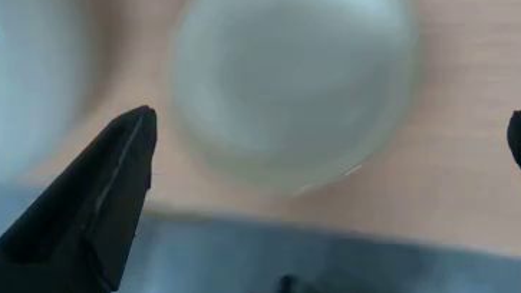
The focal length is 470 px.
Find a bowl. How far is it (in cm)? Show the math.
Location: (296, 72)
Edges: (172, 66), (419, 66)
Span in pixels = 419 - 172 = 247 px
Physical span: about 15.8 cm
Distance = focal length * physical span / span in pixels = 470 * 15.8 / 247 = 30.1 cm
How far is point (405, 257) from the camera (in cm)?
23.8
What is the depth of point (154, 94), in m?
0.31
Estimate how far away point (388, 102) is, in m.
0.26
